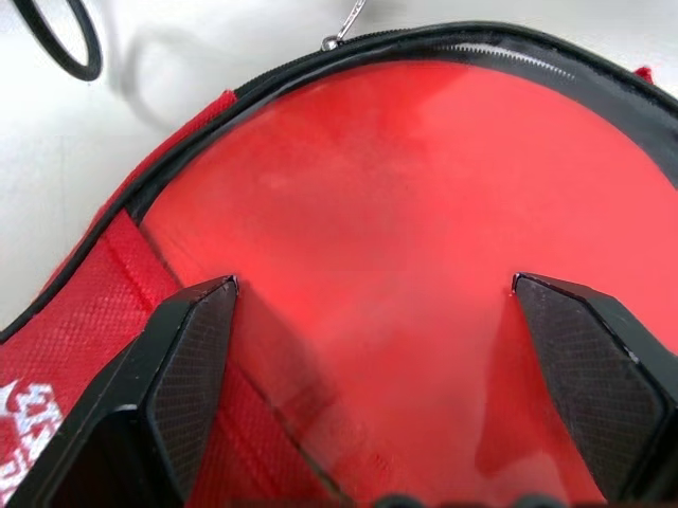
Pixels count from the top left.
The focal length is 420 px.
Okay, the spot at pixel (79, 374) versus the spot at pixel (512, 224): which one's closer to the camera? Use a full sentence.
Looking at the spot at pixel (79, 374) and the spot at pixel (512, 224), what sits nearer the lens is the spot at pixel (79, 374).
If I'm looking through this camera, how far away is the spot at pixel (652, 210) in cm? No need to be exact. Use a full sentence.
The z-distance from the camera to the spot at pixel (652, 210) is 12 cm.
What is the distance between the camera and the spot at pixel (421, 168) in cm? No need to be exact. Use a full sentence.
Relative to the camera, the spot at pixel (421, 168) sits at a depth of 12 cm.
